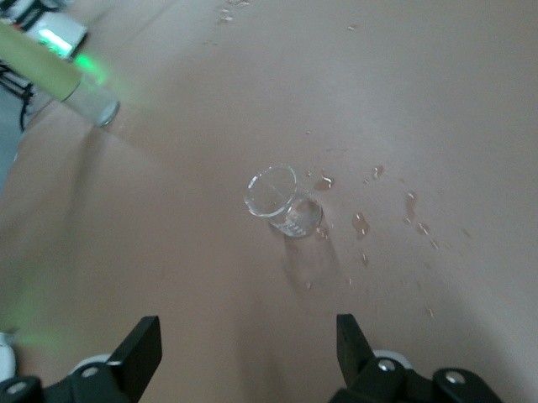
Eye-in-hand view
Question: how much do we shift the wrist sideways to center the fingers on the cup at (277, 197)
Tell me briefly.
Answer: Looks like 2.0 centimeters to the right.

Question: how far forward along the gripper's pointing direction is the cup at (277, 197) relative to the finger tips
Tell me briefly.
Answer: 18.9 centimeters from the fingertips.

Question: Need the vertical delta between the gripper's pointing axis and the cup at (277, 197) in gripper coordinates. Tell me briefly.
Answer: I'd say 4.4 centimeters up.

